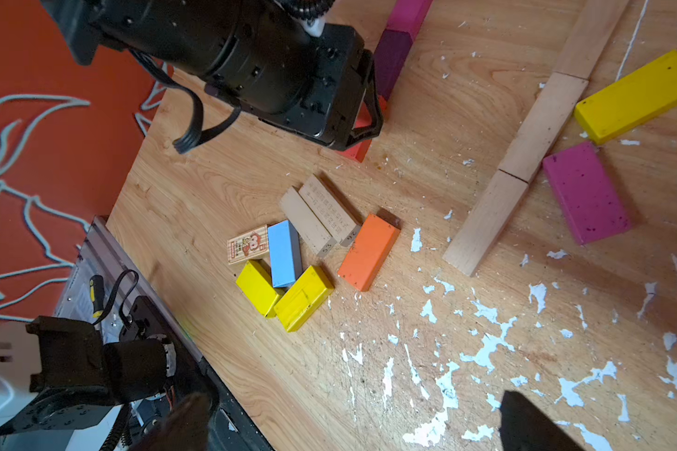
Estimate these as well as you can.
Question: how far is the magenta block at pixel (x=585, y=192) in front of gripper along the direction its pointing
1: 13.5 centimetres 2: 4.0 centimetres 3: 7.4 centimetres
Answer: 1: 13.5 centimetres

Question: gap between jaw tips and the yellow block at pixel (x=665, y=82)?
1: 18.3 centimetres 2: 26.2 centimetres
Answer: 2: 26.2 centimetres

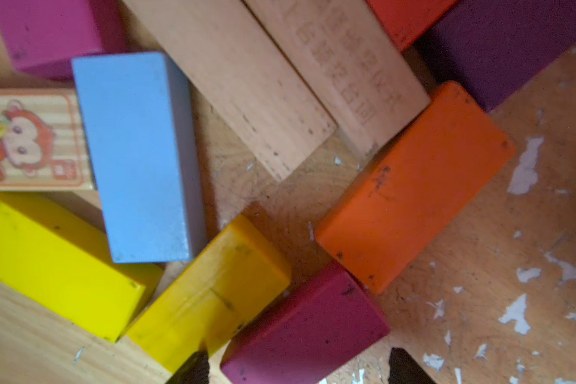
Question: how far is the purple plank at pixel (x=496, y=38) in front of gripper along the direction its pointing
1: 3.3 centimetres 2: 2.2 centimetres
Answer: 2: 2.2 centimetres

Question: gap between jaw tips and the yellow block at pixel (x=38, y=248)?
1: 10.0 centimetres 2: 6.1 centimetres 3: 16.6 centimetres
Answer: 1: 10.0 centimetres

